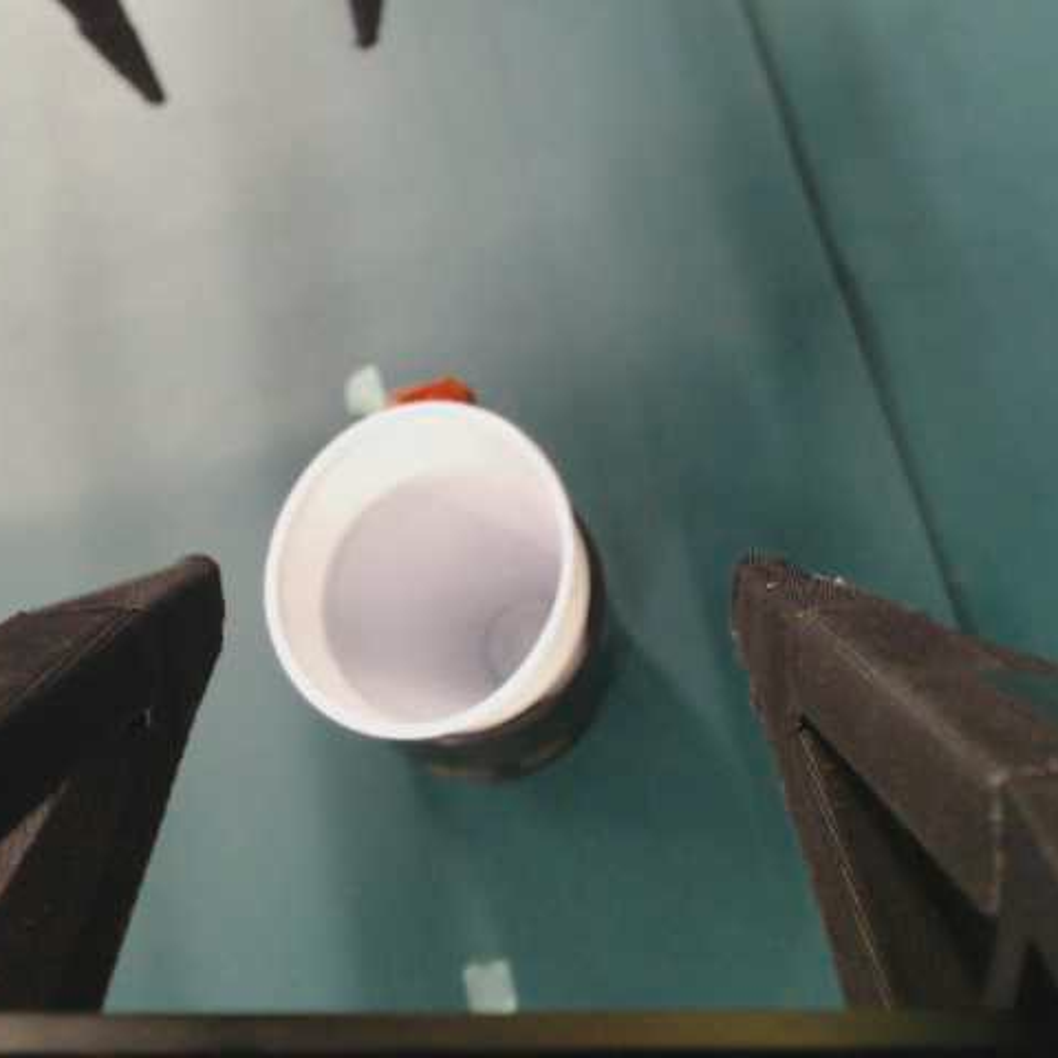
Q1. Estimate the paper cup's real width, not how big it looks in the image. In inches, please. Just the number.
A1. 3.2

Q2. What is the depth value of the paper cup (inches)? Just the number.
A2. 14.8

